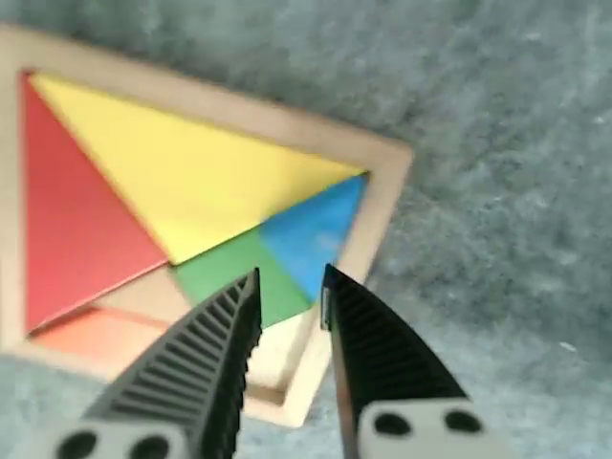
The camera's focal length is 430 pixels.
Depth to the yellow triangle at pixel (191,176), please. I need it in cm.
around 13.4 centimeters

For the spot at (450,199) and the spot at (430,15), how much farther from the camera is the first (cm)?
around 2.3 centimeters

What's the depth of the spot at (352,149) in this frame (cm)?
around 12.8 centimeters

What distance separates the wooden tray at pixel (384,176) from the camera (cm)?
around 13.1 centimeters

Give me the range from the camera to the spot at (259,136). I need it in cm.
around 12.8 centimeters

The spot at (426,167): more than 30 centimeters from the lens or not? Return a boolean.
false

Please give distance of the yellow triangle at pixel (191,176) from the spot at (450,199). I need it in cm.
around 8.4 centimeters

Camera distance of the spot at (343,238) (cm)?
around 14.1 centimeters

